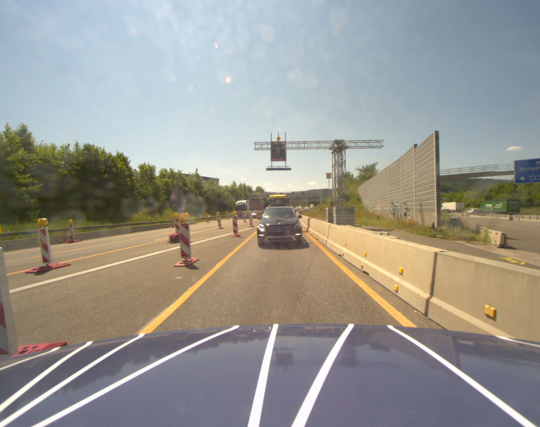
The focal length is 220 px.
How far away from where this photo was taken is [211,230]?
20.4 meters

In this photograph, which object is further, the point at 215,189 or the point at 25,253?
the point at 215,189

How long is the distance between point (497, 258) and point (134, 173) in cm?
4548

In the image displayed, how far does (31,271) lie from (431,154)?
18.9 m

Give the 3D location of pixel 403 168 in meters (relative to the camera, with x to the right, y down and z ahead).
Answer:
(11.87, -4.01, 19.39)

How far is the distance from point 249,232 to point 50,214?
24674 millimetres

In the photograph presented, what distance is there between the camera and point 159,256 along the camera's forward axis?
346 inches

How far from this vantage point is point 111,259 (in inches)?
343

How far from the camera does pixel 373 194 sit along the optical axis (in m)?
32.9

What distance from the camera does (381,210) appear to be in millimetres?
27561

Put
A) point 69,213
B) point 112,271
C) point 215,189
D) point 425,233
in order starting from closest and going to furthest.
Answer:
point 112,271
point 425,233
point 69,213
point 215,189

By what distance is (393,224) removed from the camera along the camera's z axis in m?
17.1

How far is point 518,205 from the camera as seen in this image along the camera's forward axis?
175 ft

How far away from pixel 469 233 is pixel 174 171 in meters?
52.8

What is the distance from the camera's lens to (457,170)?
118ft

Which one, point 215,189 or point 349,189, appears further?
point 215,189

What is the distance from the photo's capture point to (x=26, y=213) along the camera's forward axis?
23.8 m

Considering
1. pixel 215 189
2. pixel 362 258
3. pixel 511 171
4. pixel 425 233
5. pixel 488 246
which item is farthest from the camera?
pixel 215 189

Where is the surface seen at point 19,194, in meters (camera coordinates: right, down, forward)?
(-24.72, -1.89, 22.75)

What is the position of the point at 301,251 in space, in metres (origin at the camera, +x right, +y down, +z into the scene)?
(1.26, 1.50, 8.78)

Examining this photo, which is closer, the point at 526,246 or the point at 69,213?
the point at 526,246

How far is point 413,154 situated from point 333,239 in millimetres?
13439

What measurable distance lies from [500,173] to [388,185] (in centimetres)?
2457
